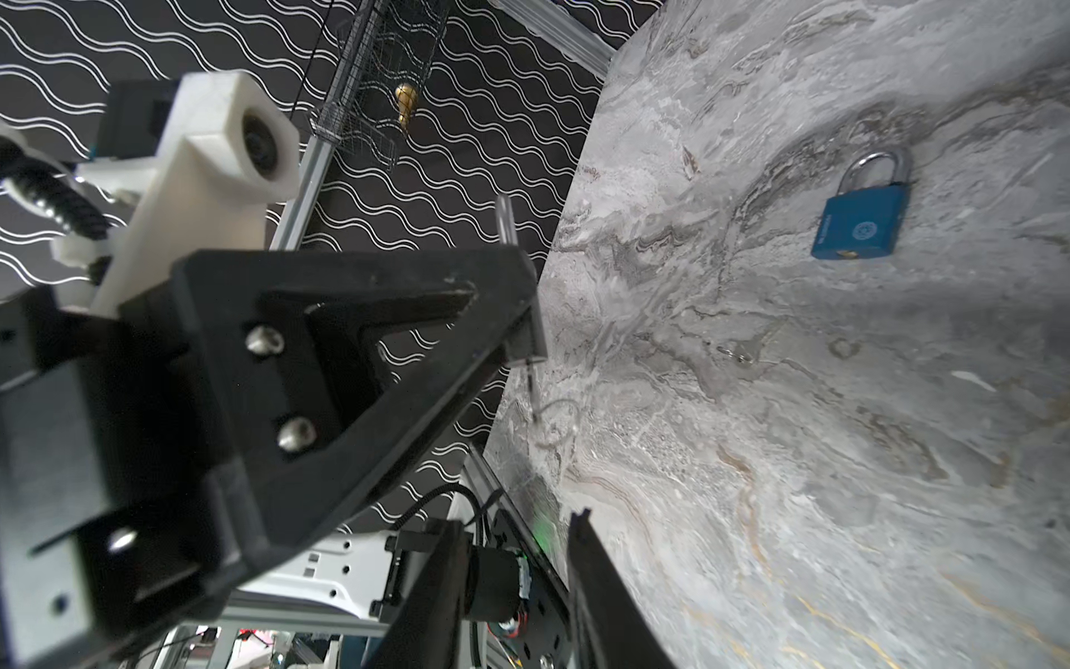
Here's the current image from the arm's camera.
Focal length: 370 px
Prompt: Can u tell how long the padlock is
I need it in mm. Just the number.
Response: 65

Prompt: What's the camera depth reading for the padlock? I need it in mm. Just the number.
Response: 209

